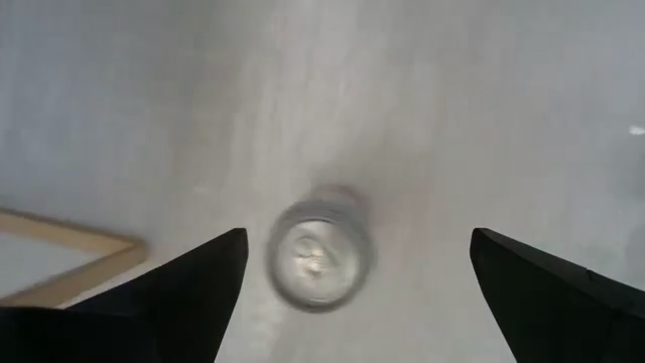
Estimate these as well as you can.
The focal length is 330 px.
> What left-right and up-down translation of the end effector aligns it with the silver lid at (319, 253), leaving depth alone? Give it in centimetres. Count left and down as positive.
[1.4, 4.7]
